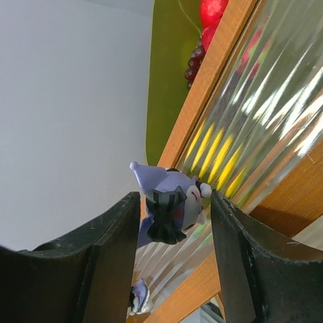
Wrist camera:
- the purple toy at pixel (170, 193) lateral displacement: Left by 2 millimeters
